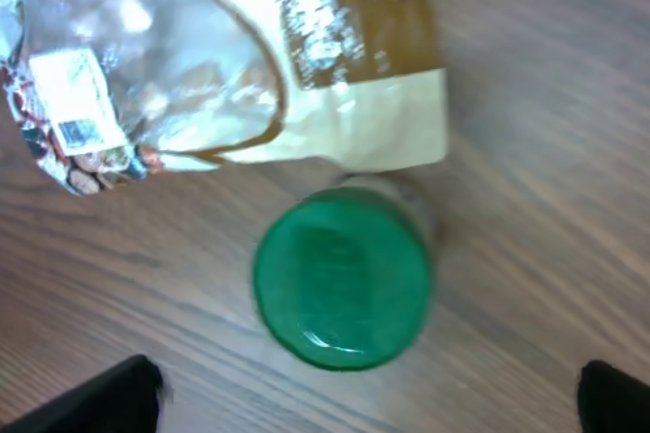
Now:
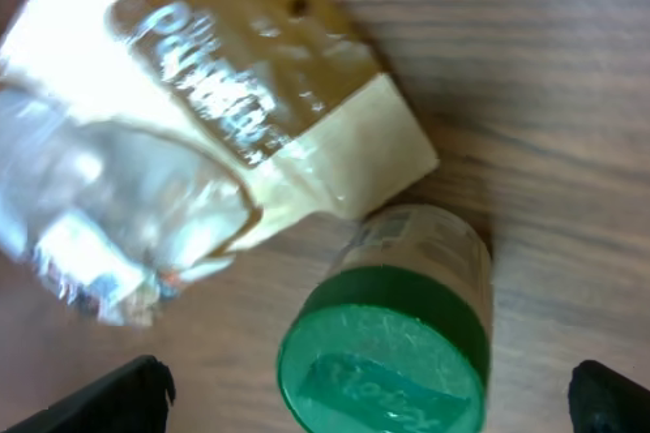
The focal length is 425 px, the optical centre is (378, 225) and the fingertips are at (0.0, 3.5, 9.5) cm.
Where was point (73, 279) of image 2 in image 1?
[43, 111]
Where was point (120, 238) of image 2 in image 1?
[124, 96]
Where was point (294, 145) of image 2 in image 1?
[350, 88]
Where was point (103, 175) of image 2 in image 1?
[147, 31]
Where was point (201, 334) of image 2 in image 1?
[142, 226]
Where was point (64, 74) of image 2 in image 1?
out of view
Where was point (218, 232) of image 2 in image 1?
[224, 134]
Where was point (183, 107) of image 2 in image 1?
[278, 10]
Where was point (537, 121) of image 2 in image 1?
[524, 159]
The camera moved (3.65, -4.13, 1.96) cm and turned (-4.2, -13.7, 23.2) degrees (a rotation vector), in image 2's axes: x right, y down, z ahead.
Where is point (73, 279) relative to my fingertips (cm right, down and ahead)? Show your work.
Same point in image 1: (43, 111)
Lens distortion: small
Without the rotation = (43, 111) rotated by (4.2, 13.7, -23.2) degrees = (160, 202)
Shift in x = 160 - 73 = 87 px
Pixels from centre = 160 - 378 = -218 px
Depth = (focal length * move right - pixels from centre * move ahead) / shift = (425 * 3.65 - (-218) * 1.96) / 87 = (1551.25 - (-427.28)) / 87 = 1978.53 / 87 = 22.7 cm
Right of the camera ≈ -16.5 cm
Down from the camera ≈ 3.0 cm
Offset = (right, down, depth) - fingertips = (-16.5, 3.0, 22.7) - (0.0, 3.5, 9.5) = (-16.5, -0.5, 13.2) cm
If I closed now, would that point be between the fingertips? no
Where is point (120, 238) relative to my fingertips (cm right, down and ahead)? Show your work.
Same point in image 1: (124, 96)
Lens distortion: small
Without the rotation = (124, 96) rotated by (4.2, 13.7, -23.2) degrees = (210, 160)
Shift in x = 210 - 120 = 90 px
Pixels from centre = 210 - 378 = -168 px
Depth = (focal length * move right - pixels from centre * move ahead) / shift = (425 * 3.65 - (-168) * 1.96) / 90 = (1551.25 - (-329.28)) / 90 = 1880.53 / 90 = 20.9 cm
Right of the camera = (x - centre x) * depth / focal length = (120 - 378) * 20.9 / 425 = -12.7 cm
Down from the camera = (y - centre y) * depth / focal length = (238 - 225) * 20.9 / 425 = 0.6 cm
Offset = (right, down, depth) - fingertips = (-12.7, 0.6, 20.9) - (0.0, 3.5, 9.5) = (-12.7, -2.9, 11.4) cm
If I closed now, would that point be between the fingertips? no
